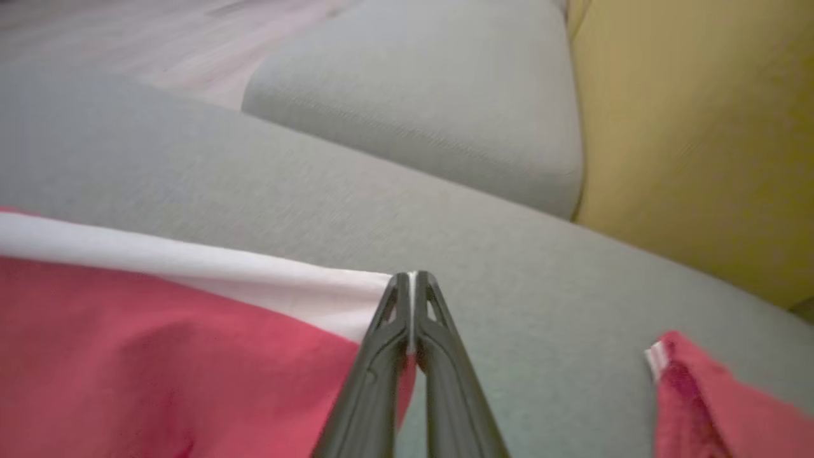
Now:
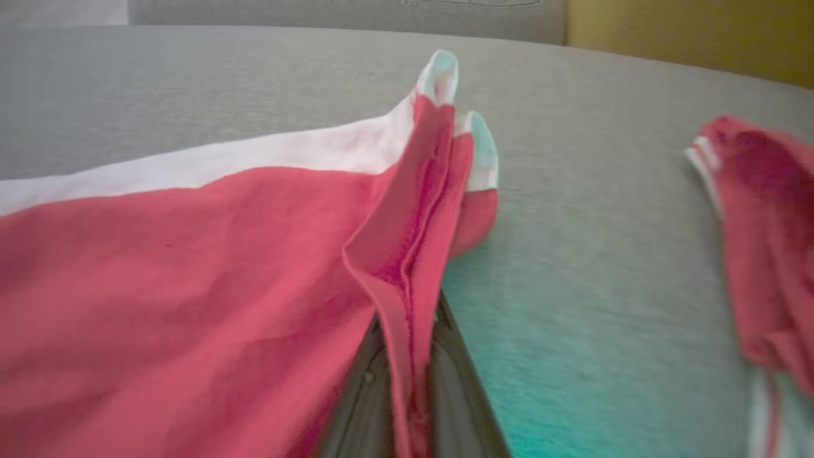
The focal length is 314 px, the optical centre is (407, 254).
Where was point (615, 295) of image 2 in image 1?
[557, 427]
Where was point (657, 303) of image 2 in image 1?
[582, 439]
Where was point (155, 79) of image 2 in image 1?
[264, 161]
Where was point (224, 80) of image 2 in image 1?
[317, 181]
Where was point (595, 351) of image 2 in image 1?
out of view
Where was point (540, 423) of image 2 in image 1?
out of view
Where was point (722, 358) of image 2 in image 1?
out of view
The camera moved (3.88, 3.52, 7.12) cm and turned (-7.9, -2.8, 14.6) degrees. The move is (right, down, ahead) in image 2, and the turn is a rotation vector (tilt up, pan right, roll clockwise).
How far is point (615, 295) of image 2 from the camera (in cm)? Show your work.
Same point in image 1: (557, 427)
Lens distortion: small
Without the rotation = (557, 427) rotated by (7.9, 2.8, -14.6) degrees = (600, 336)
Shift in y = 336 - 295 = 41 px
Pixels from centre = 336 - 254 = 82 px
Depth = (focal length * move down - pixels from centre * move ahead) / shift = (314 * 3.52 - 82 * 7.12) / 41 = (1105.28 - 583.84) / 41 = 521.44 / 41 = 12.7 cm
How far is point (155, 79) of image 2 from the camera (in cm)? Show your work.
Same point in image 1: (264, 161)
Lens distortion: too large to triangulate
Depth by eye: about 22.3 cm
